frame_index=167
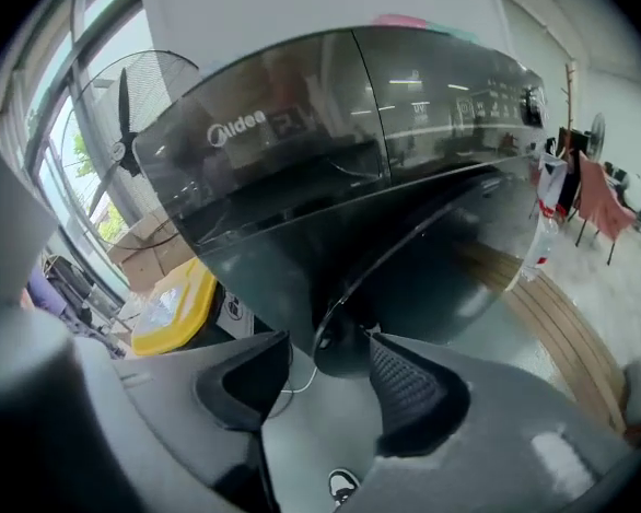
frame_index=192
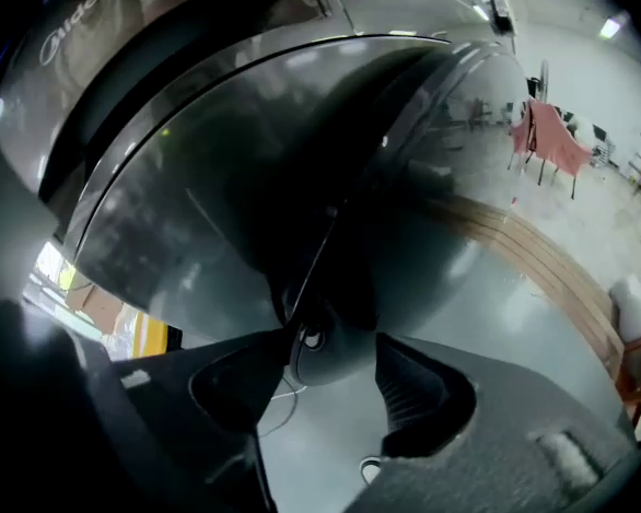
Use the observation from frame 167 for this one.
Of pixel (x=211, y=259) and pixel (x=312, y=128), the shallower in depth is pixel (x=312, y=128).
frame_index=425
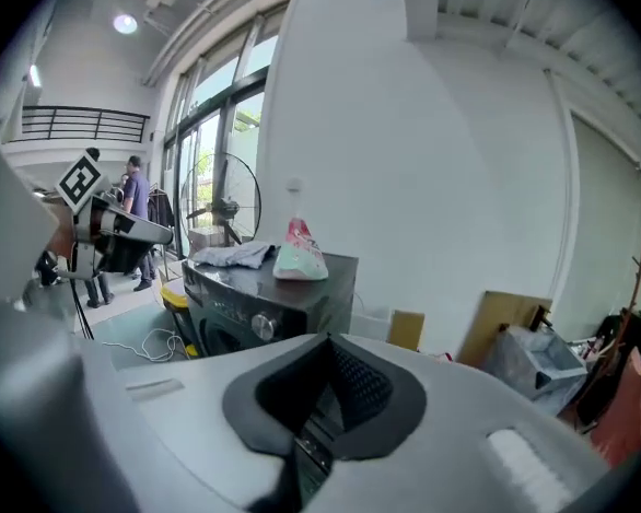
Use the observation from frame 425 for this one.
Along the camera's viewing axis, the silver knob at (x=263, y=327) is 0.34 m out.
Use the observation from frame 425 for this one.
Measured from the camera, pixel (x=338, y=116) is 0.86 m away.
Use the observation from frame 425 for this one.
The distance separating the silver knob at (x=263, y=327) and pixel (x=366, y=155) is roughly 0.99 m.
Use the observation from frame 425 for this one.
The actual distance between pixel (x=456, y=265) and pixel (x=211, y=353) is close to 1.32 m.
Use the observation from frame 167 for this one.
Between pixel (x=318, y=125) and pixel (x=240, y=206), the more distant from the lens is pixel (x=240, y=206).
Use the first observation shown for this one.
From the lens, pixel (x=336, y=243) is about 0.16 m away.
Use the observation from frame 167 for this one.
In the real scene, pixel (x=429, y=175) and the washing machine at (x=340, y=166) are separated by 0.08 m, point to point.
